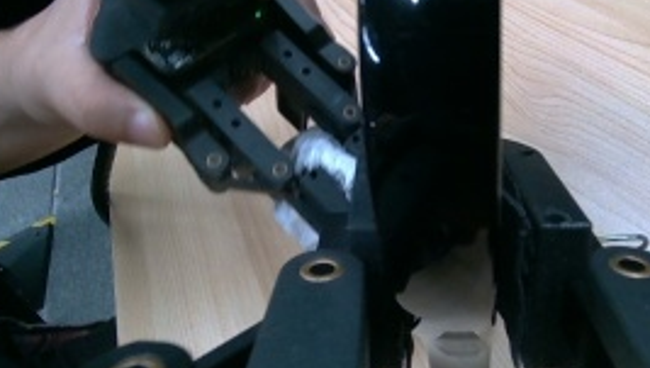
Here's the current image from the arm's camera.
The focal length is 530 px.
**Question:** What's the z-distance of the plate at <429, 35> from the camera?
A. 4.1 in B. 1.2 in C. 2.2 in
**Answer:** C

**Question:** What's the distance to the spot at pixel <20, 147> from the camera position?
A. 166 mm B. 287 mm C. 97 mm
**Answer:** B

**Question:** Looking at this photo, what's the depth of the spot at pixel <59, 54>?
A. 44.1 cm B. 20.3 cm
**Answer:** B

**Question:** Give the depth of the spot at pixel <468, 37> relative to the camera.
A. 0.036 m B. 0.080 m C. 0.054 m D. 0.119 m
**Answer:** C

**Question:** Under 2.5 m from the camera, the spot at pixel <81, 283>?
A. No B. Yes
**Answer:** B

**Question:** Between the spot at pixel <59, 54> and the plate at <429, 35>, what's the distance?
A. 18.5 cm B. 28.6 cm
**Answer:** A

